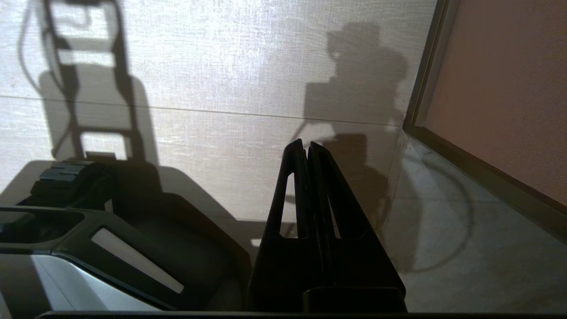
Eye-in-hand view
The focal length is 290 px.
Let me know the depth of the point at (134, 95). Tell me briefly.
Somewhere near 44.8 cm.

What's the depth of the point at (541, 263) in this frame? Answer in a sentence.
It's roughly 58.5 cm from the lens.

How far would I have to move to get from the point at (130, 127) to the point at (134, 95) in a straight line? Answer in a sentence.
I get 5.4 cm.

